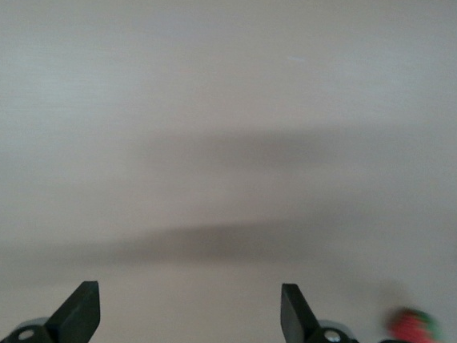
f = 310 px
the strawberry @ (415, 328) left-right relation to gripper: right
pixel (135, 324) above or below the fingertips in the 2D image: below
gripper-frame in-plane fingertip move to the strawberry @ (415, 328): right: 189 millimetres; down: 85 millimetres
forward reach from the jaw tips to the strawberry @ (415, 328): 96 millimetres
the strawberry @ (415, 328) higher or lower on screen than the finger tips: lower
